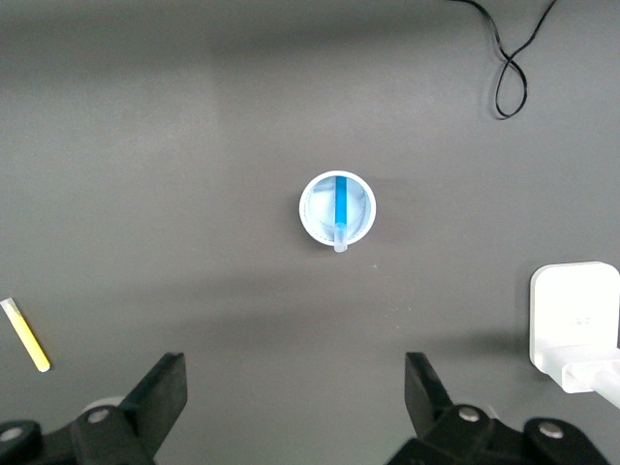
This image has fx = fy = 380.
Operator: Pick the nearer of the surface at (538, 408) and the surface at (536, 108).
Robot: The surface at (536, 108)
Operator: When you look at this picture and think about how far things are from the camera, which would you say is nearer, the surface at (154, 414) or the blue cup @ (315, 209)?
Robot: The surface at (154, 414)
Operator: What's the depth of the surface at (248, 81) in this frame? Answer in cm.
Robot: Approx. 51.8 cm
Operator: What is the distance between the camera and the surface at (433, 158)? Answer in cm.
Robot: Approx. 52.6 cm
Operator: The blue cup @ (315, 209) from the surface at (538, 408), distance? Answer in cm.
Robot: Approx. 47.8 cm
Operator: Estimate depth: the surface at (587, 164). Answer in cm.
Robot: Approx. 51.7 cm
